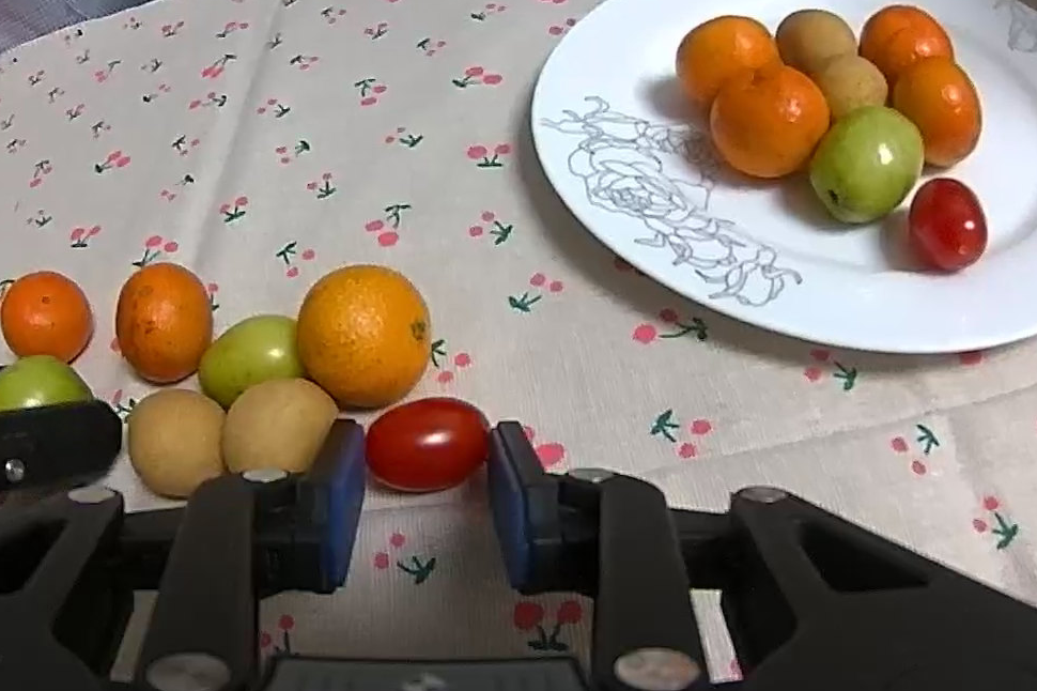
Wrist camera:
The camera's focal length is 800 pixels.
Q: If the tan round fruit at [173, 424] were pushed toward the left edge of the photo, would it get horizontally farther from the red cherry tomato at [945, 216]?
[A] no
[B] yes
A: [B] yes
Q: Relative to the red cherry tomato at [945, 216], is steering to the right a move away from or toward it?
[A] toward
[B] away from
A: [A] toward
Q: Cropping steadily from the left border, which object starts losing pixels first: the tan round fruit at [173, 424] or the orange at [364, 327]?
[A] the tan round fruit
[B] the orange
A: [A] the tan round fruit
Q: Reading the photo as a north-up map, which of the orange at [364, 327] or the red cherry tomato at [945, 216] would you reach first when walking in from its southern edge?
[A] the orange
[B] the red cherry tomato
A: [A] the orange
